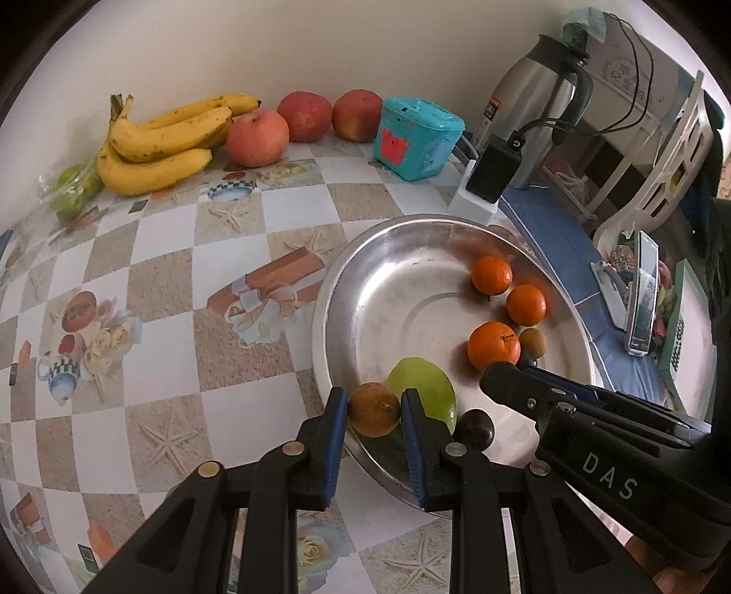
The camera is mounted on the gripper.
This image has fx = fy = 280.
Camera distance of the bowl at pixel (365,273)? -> around 204 millimetres
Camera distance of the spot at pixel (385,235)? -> around 207 millimetres
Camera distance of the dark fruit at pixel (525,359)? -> around 193 millimetres
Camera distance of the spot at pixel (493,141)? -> around 217 millimetres
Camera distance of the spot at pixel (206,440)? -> around 142 millimetres
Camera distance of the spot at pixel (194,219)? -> around 212 millimetres
